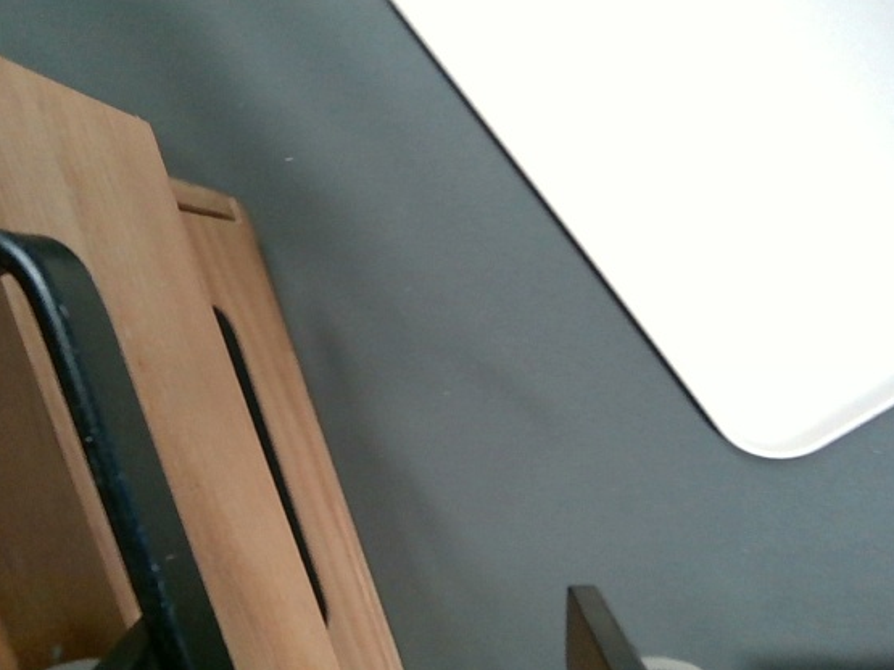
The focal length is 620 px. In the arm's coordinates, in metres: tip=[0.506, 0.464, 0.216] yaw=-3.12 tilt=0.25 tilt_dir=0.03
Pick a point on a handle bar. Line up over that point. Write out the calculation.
Handle bar: at (102, 464)
Going straight down, the gripper lands at: (498, 420)
Offset right in the image ≈ -0.040 m
Offset up in the image ≈ 0.044 m (as if seen from straight overhead; perspective puts the point's pixel below the landing spot)
Image right, in the arm's axes = (cos(yaw), sin(yaw)) = (cos(-3.12), sin(-3.12)) = (-1.000, -0.022)
Image up, in the arm's axes = (-sin(yaw), cos(yaw)) = (0.022, -1.000)
Move = offset right · image right + offset up · image up = -0.040 · (-1.000, -0.022) + 0.044 · (0.022, -1.000) = (0.041, -0.043) m
Goal = tip + move = (0.506, 0.464) + (0.041, -0.043) = (0.547, 0.421) m
Distance to move = √(0.041² + (-0.043)²) = 0.059 m
Lined up to begin with (within 0.02 m)? 0.059 ≥ 0.02, so no
